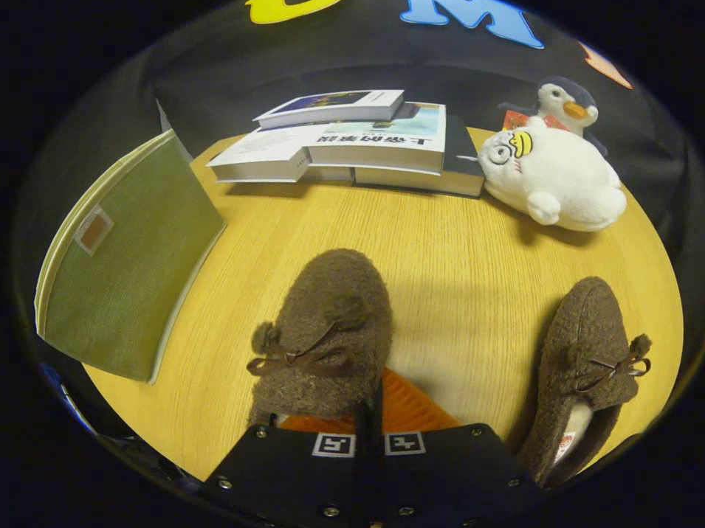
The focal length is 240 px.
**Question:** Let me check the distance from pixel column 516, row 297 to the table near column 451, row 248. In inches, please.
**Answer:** 3.3 in.

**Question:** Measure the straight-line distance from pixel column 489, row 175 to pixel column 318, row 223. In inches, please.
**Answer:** 8.2 in.

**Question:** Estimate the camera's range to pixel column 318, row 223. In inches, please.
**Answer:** 10.8 in.

